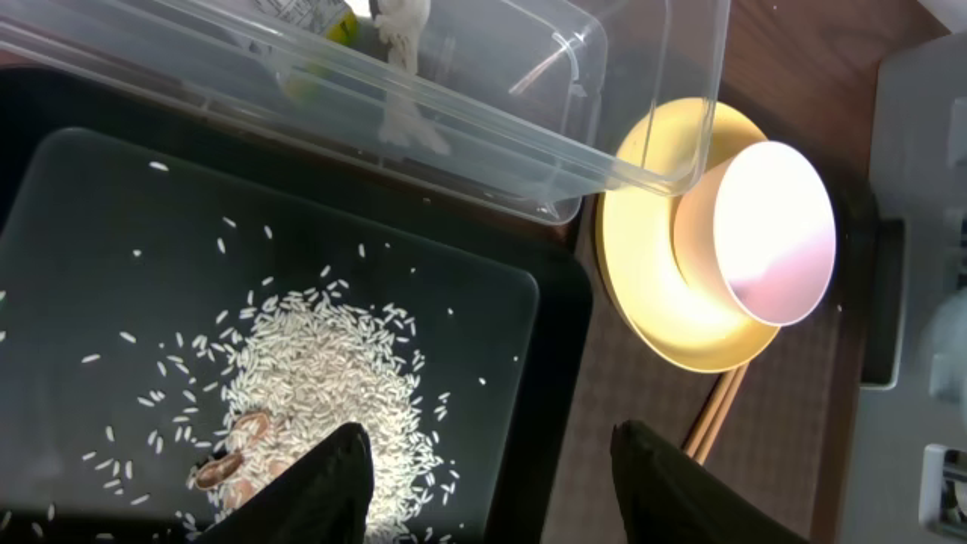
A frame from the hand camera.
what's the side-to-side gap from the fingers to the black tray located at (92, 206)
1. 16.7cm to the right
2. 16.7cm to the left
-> 2
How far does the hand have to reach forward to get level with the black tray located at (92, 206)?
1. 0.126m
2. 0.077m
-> 1
